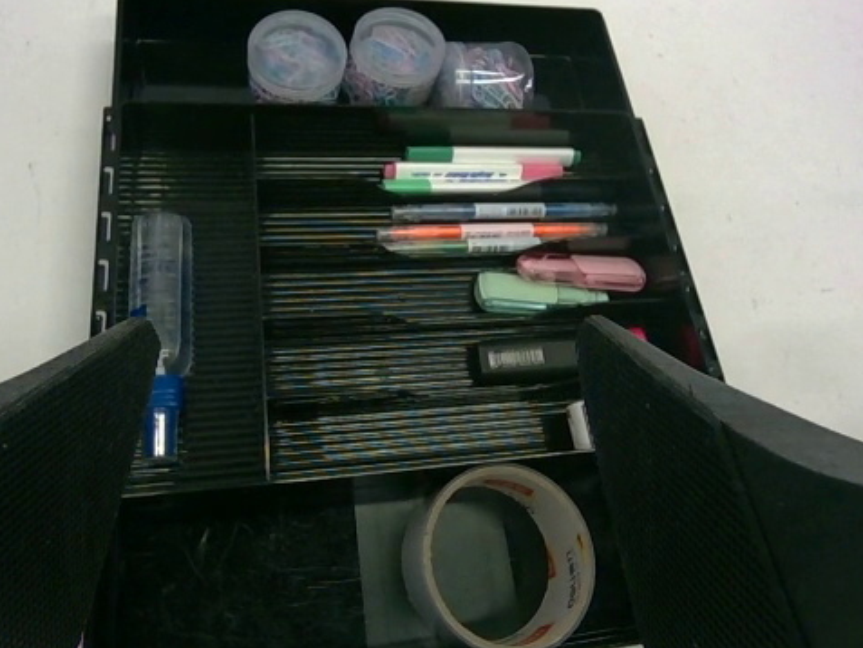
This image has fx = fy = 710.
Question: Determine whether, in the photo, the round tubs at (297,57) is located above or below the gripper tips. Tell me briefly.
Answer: The round tubs at (297,57) appears above the gripper tips in the photo.

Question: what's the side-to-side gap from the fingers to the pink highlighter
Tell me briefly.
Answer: 4.8 in right or so.

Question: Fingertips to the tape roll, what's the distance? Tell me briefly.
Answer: The gap is 8.3 in.

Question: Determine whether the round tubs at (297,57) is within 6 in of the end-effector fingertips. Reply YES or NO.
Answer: NO.

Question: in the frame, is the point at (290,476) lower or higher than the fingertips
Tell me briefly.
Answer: The point at (290,476) is lower in the frame.

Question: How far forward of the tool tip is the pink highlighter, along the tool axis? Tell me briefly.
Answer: 7.6 in.

